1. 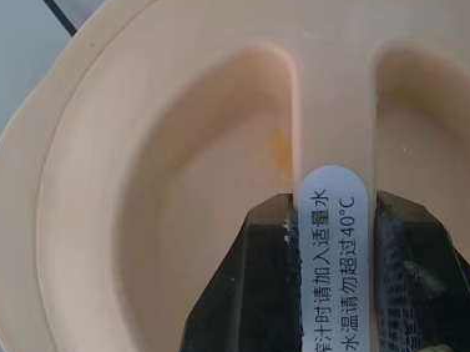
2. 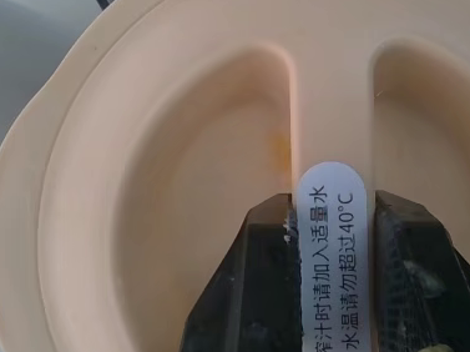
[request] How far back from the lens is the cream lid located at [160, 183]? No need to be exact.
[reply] 11 centimeters
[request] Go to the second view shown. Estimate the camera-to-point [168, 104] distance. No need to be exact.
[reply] 10 centimeters
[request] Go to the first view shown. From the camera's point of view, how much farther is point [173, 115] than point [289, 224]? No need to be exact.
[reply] 2 centimeters
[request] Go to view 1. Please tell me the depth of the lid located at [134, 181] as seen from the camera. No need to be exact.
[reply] 10 centimeters
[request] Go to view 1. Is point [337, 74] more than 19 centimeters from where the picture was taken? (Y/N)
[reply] N
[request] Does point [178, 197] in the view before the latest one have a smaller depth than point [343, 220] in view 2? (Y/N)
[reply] N
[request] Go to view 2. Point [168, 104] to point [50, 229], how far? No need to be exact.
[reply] 4 centimeters
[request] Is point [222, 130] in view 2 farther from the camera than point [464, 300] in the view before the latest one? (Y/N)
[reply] Y
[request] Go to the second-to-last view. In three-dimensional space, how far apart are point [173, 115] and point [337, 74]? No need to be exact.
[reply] 3 centimeters
